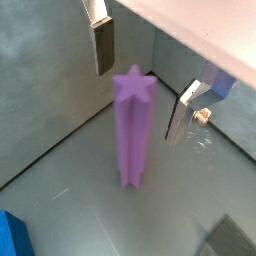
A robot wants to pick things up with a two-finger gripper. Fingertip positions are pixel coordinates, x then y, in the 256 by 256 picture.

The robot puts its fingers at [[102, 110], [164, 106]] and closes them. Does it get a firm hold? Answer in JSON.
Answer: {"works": true}

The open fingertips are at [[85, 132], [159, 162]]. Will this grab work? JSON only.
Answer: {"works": false, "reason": "slips"}

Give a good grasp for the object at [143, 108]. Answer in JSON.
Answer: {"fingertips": [[105, 108], [161, 112]]}

